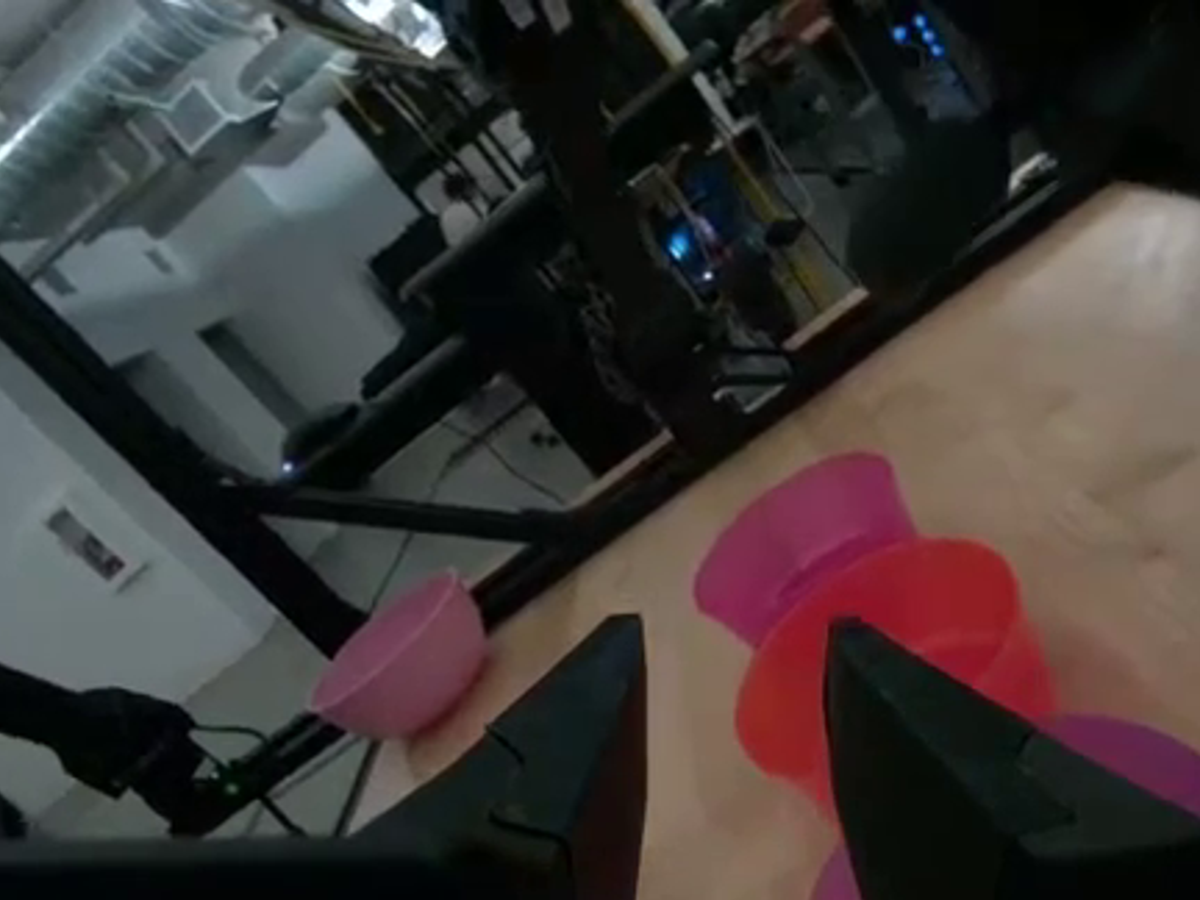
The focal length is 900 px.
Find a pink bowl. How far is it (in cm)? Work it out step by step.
Position in the image: (406, 665)
Edges: (339, 727), (476, 605)
Size in pixels = √((476 − 339)² + (727 − 605)²) = 183 px
Real size ≈ 13.4 cm
Depth = focal length × real size / size in pixels = 900 × 13.4 / 183 = 65.9 cm
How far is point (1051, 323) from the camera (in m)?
0.556
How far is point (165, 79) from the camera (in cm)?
429.9
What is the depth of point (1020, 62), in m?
0.239
